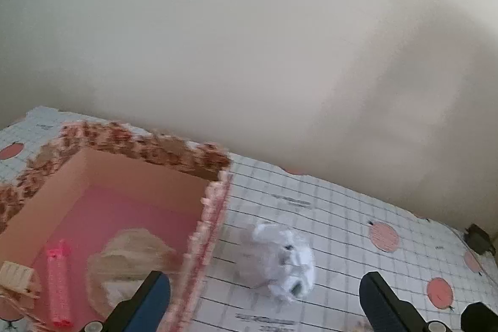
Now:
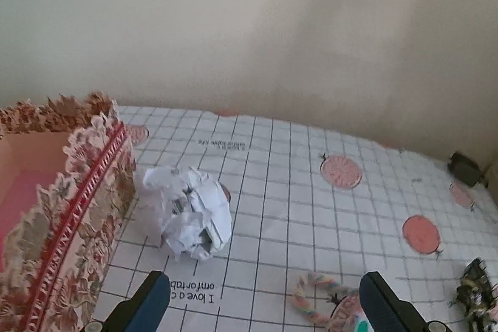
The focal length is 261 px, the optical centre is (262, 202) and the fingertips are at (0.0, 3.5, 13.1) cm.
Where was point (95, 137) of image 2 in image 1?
[222, 190]
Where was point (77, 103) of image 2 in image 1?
[188, 146]
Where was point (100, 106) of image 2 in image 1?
[214, 157]
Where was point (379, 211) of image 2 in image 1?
[410, 272]
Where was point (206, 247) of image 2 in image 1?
[293, 292]
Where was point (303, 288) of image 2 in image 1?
[360, 329]
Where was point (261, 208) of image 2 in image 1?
[327, 263]
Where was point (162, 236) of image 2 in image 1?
[266, 281]
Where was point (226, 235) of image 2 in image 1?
[311, 284]
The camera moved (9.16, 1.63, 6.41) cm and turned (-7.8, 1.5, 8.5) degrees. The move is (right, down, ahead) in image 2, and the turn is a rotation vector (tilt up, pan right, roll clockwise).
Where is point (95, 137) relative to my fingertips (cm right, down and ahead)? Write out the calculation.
Match in image 1: (222, 190)
Lens distortion: too large to triangulate
Depth ≈ 18.5 cm
Right of the camera ≈ -14.3 cm
Down from the camera ≈ -5.5 cm
From the fingertips = (right, down, depth) - fingertips = (-14.3, -5.5, 18.5) - (0.0, 3.5, 13.1) = (-14.3, -9.0, 5.4) cm
Between the fingers? no
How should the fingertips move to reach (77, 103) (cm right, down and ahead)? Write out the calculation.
Match in image 1: (188, 146)
Lens distortion: too large to triangulate
Depth ≈ 21.1 cm
Right of the camera ≈ -19.7 cm
Down from the camera ≈ -10.5 cm
From the fingertips = (right, down, depth) - fingertips = (-19.7, -10.5, 21.1) - (0.0, 3.5, 13.1) = (-19.7, -14.0, 8.0) cm
Between the fingers? no
